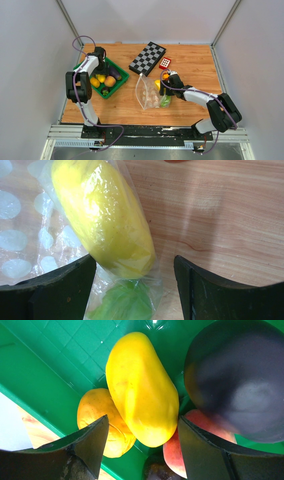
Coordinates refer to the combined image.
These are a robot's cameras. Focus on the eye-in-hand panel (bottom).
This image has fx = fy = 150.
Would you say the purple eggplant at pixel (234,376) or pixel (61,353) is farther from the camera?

Looks like pixel (61,353).

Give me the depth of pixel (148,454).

Around 24.4 cm.

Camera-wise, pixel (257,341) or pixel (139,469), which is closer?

It looks like pixel (257,341) is nearer.

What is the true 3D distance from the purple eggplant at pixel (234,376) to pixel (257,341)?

About 2.3 cm apart.

